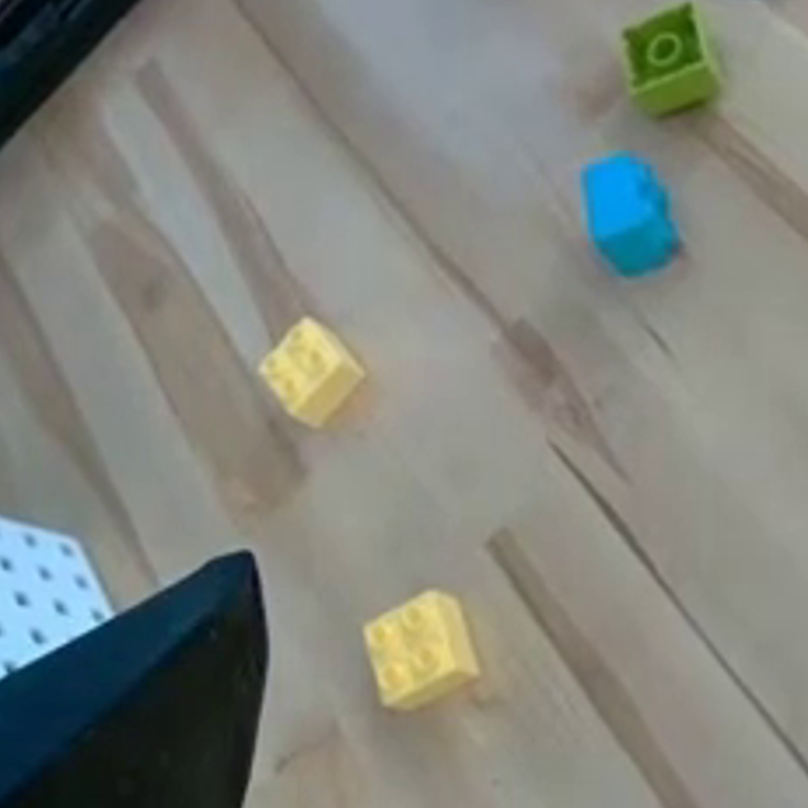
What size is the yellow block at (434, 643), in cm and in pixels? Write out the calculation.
Real span ≈ 3.6 cm
Edge pixels: (376, 673), (467, 627)
Span in pixels = √((467 − 376)² + (673 − 627)²) = 102 px
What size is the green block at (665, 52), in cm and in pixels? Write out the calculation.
Real span ≈ 3.8 cm
Edge pixels: (654, 17), (684, 107)
Span in pixels = √((684 − 654)² + (107 − 17)²) = 95 px
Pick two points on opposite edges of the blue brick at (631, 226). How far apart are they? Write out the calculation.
Real span ≈ 4.4 cm
Edge pixels: (613, 160), (645, 274)
Span in pixels = √((645 − 613)² + (274 − 160)²) = 118 px
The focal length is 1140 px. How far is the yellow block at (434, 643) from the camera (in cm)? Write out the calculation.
Depth = focal length × real span ÷ span in pixels = 1140 × 3.6 ÷ 102 = 40.2 cm
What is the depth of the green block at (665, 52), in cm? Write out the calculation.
Depth = focal length × real span ÷ span in pixels = 1140 × 3.8 ÷ 95 = 45.6 cm
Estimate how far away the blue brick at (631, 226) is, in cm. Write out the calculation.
Depth = focal length × real span ÷ span in pixels = 1140 × 4.4 ÷ 118 = 42.5 cm
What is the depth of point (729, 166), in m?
0.432
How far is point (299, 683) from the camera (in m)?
0.447
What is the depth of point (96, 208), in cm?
59.9
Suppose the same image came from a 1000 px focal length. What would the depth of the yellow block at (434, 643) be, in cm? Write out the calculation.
Depth = focal length × real span ÷ span in pixels = 1000 × 3.6 ÷ 102 = 35.3 cm
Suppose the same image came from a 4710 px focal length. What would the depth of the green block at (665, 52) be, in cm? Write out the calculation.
Depth = focal length × real span ÷ span in pixels = 4710 × 3.8 ÷ 95 = 188.4 cm
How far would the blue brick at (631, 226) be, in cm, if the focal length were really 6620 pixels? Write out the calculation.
Depth = focal length × real span ÷ span in pixels = 6620 × 4.4 ÷ 118 = 246.8 cm
